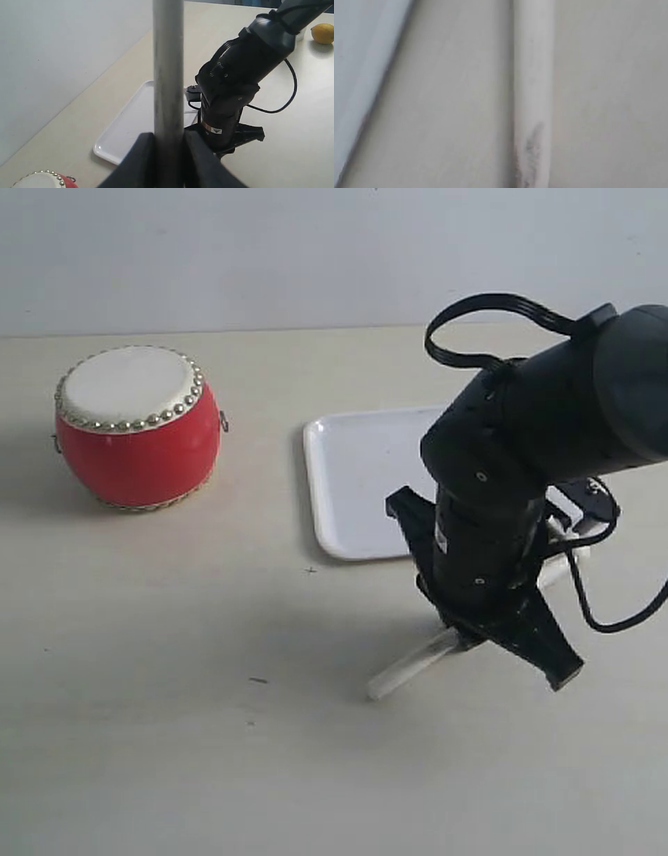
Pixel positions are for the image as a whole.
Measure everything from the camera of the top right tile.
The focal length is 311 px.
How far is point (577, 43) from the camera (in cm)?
11.6
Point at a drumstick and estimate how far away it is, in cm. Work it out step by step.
Pixel: (531, 85)
Edges: (514, 141), (551, 141)
Size in the image = 551 - 514 = 37 px
True size ≈ 1.4 cm
Depth = focal length × true size / size in the image = 311 × 1.4 / 37 = 11.8 cm
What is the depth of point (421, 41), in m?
0.12
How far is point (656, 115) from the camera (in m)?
0.12
